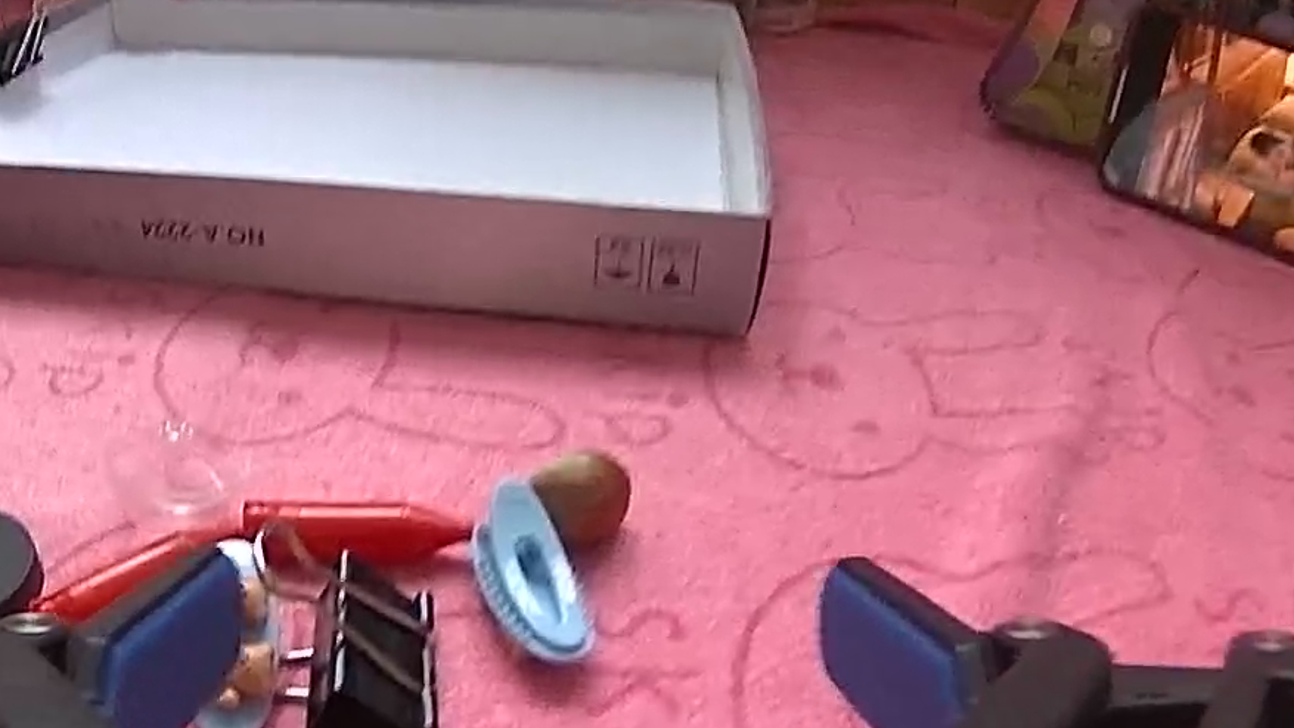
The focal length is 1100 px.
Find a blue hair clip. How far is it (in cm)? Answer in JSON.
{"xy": [524, 570], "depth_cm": 20.4}
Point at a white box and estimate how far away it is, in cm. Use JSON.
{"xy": [492, 149], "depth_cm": 39.9}
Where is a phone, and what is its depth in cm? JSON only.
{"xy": [1262, 143], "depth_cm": 35.5}
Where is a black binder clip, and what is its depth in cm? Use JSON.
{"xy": [16, 43], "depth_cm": 41.7}
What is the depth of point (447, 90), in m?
0.45
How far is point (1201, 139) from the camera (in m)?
0.37
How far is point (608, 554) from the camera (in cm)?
22.0
